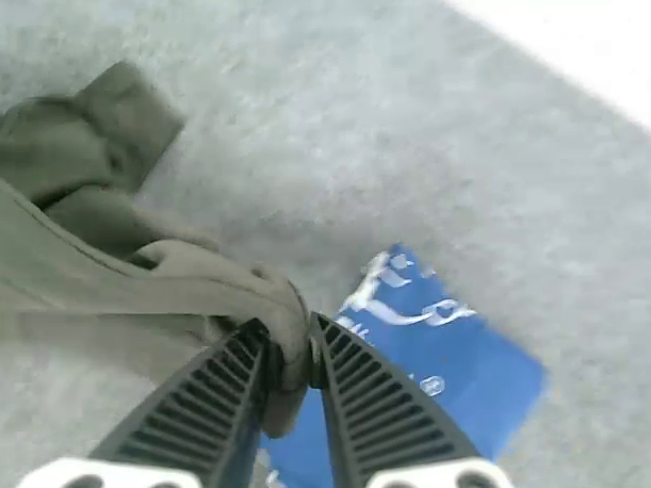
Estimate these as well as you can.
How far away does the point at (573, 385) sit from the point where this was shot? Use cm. That's 40.2 cm.
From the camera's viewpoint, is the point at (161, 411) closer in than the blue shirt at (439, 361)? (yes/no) Yes
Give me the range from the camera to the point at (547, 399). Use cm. That's 39.3 cm.
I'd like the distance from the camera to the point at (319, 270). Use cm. That's 34.7 cm.
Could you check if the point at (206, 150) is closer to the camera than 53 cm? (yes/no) Yes
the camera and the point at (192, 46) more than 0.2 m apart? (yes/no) Yes
